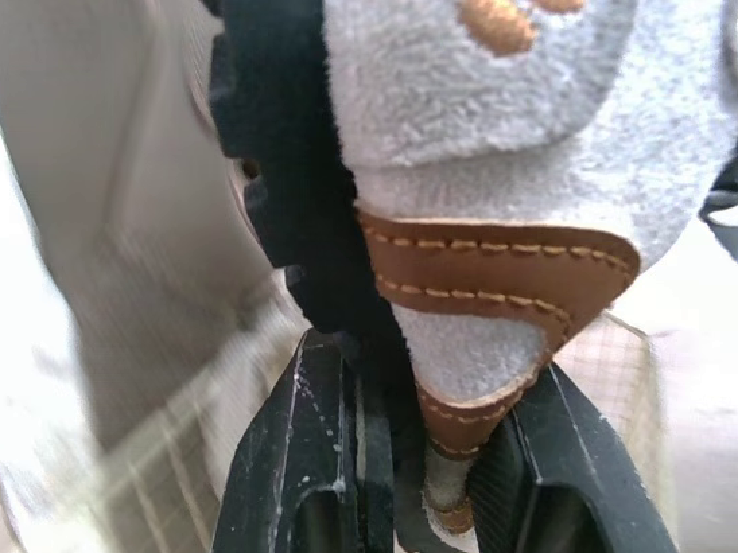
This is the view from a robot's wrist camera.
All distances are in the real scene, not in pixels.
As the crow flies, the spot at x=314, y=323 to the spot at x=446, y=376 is 2 cm.
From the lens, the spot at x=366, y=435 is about 7 cm away.
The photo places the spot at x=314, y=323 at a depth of 7 cm.
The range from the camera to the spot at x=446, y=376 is 6 cm.
